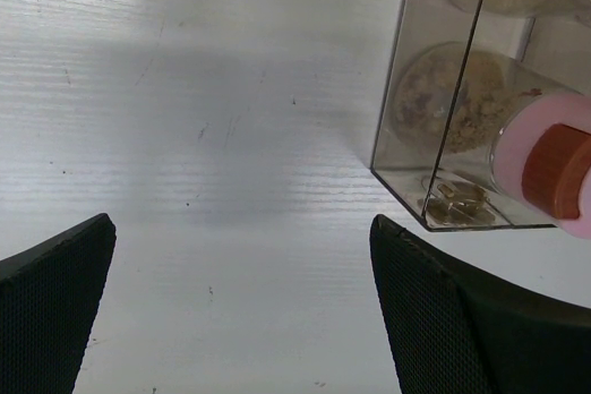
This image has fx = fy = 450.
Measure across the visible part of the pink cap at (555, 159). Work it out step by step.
True span ~ 4.8 cm
Opposite edges: (555, 94), (555, 223)
Apparent span = 223 - 94 = 129 px
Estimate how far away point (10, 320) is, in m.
0.088
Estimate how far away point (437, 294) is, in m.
0.091
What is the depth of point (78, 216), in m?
0.236
